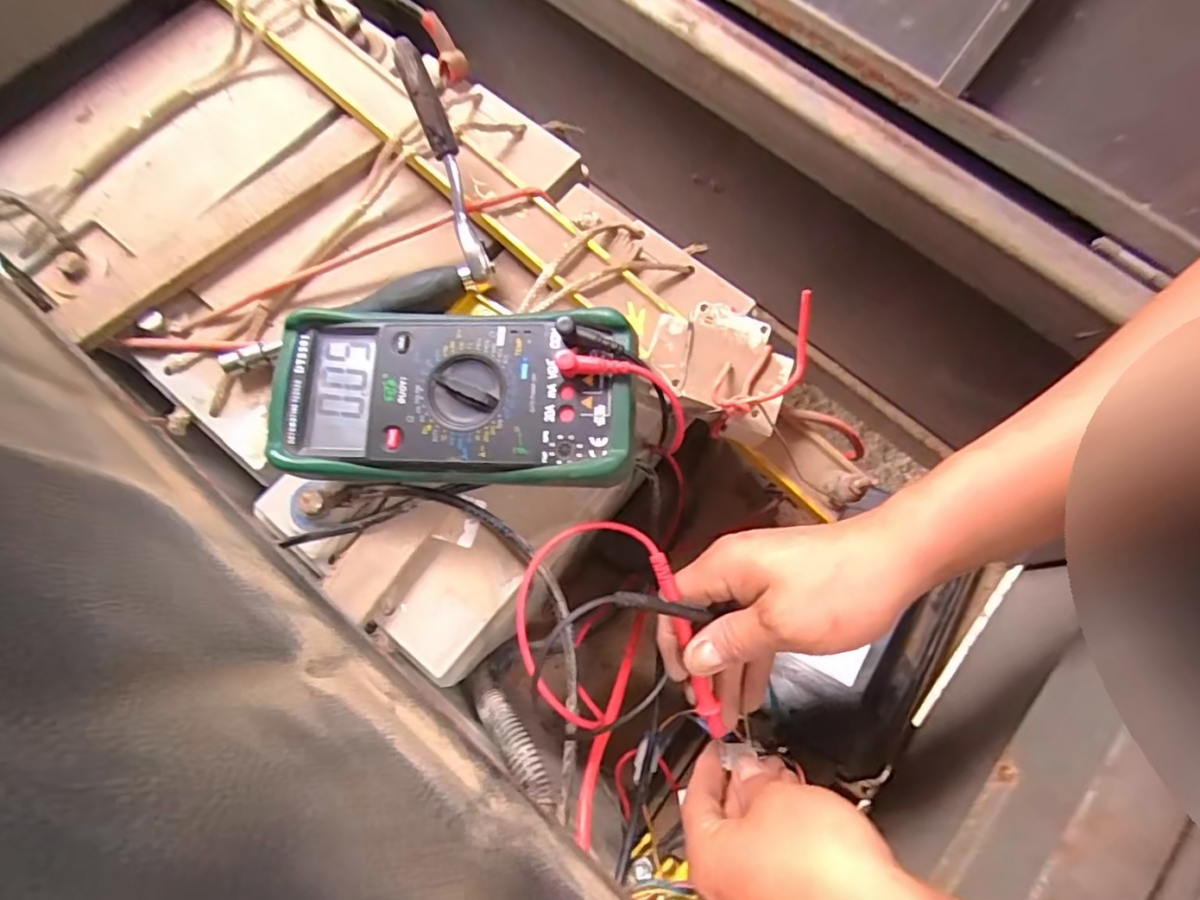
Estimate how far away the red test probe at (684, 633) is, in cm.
33.1
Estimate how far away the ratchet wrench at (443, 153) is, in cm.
37.4
